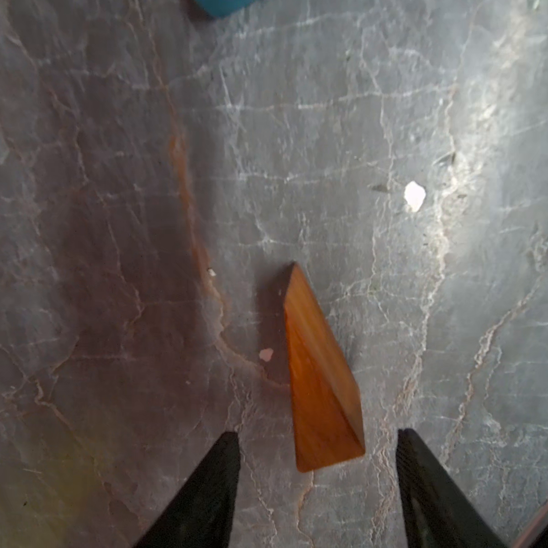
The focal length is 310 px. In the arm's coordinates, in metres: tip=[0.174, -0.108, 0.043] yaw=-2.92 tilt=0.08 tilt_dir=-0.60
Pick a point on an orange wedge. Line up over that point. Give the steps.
Orange wedge: at (319, 379)
Where the gripper would land: (319, 433)
Gap right in the image ≈ 0.000 m
Gap up in the image ≈ 0.019 m
Image right, in the arm's axes = (cos(yaw), sin(yaw)) = (cos(-2.92), sin(-2.92)) = (-0.976, -0.220)
Image up, in the arm's axes = (-sin(yaw), cos(yaw)) = (0.220, -0.976)
Move = gap right × image right + gap up × image up = 0.000 × (-0.976, -0.220) + 0.019 × (0.220, -0.976) = (0.004, -0.019) m
Target = tip + move = (0.174, -0.108) + (0.004, -0.019) = (0.178, -0.127) m
Length of the move = √(0.004² + (-0.019)²) = 0.019 m
Lined up before the move (within 0.02 m)? 0.019 < 0.02, so yes
